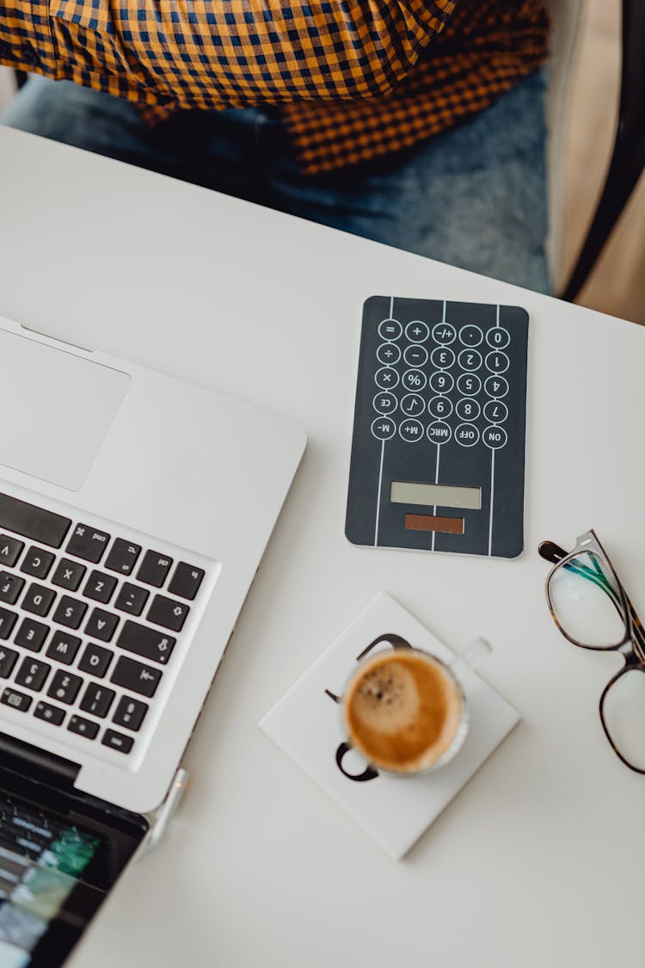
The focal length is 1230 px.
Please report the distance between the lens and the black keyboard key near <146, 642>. 66.4 centimetres.
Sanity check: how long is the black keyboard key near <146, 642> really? 2.9 centimetres.
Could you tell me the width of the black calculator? 9.9 centimetres.
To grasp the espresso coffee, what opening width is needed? 6.4 centimetres.
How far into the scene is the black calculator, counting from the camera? 72.0 centimetres.
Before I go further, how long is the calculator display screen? 5.3 centimetres.
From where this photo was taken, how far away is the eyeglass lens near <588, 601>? 69.4 centimetres.
